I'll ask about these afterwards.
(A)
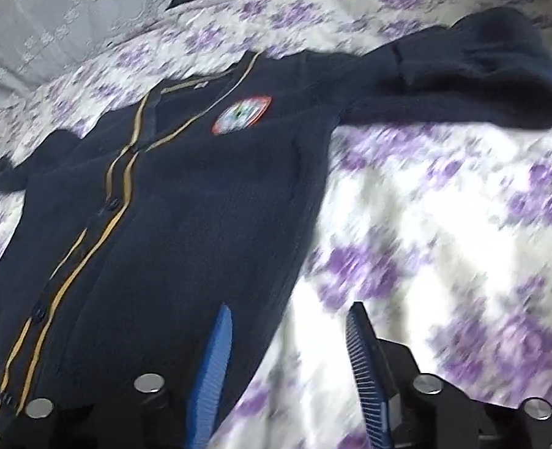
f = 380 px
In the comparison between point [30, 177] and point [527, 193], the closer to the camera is point [527, 193].
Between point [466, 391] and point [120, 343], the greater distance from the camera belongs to point [120, 343].
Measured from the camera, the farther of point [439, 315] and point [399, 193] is point [399, 193].
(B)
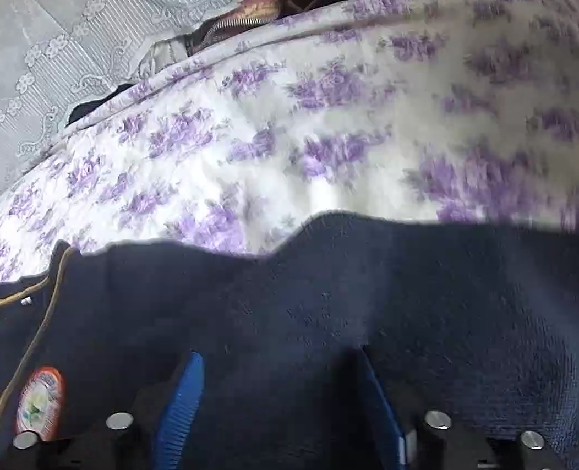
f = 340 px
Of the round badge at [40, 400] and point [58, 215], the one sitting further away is point [58, 215].
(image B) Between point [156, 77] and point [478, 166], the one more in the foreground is point [478, 166].
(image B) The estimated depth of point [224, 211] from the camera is 20.5cm.
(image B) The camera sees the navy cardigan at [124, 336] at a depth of 14.6cm.
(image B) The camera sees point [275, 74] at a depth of 28.8cm.
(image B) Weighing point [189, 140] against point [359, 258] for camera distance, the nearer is point [359, 258].
